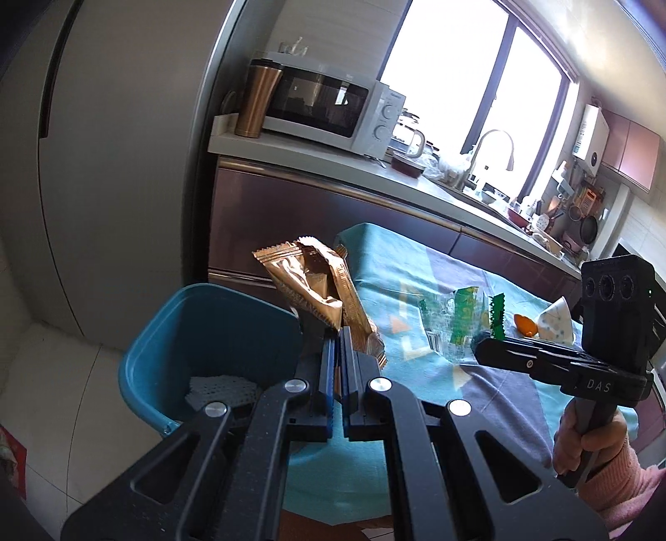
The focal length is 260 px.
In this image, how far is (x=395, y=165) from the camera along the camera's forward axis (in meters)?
0.841

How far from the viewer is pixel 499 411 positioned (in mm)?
215

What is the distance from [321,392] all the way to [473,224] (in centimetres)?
81.6

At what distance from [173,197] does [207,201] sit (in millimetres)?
170

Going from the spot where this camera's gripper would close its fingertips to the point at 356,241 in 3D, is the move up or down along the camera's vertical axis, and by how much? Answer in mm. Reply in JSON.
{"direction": "up", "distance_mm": 88}

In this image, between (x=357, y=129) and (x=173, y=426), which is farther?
(x=357, y=129)

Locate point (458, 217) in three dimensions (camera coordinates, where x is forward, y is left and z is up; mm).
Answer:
(705, -376, 159)

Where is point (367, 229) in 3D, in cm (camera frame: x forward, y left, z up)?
(49.5, -6.4, 7.9)

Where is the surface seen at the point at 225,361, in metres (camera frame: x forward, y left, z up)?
(0.349, 0.166, -0.139)

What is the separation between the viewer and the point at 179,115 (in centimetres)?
35.1

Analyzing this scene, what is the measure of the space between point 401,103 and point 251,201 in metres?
0.552

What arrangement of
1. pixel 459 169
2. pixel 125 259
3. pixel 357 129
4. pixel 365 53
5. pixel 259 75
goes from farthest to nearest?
pixel 459 169 → pixel 365 53 → pixel 357 129 → pixel 125 259 → pixel 259 75

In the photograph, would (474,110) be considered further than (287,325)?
Yes

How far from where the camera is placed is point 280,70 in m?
0.457

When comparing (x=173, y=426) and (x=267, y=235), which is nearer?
(x=173, y=426)

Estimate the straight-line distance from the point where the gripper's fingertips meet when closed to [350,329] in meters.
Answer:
0.010

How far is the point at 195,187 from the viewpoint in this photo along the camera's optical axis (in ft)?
1.669

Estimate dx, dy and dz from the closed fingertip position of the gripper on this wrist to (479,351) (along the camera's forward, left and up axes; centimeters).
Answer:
(1.0, -9.4, -1.8)

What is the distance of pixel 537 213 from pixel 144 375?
211.3cm

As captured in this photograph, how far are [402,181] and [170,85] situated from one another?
612 millimetres

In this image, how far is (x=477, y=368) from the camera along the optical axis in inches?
10.38

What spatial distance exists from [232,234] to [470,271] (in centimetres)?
58.5

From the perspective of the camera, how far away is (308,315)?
4.56 inches

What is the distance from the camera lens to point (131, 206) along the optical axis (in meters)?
0.426

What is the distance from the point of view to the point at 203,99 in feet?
1.200

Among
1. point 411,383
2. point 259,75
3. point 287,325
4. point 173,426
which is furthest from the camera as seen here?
point 259,75

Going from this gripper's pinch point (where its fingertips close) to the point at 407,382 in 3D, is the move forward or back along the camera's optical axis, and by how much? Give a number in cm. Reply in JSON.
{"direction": "forward", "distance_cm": 9.2}
